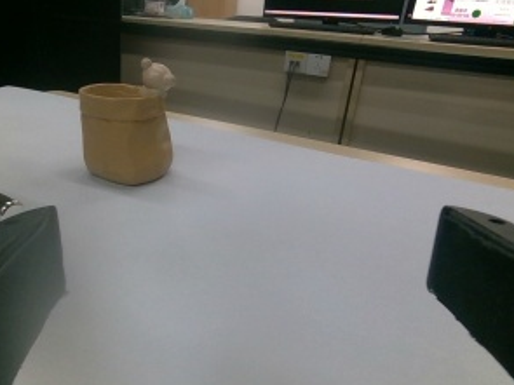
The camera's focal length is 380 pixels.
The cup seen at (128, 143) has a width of 7.7 cm.
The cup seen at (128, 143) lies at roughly 32.5 cm from the camera.
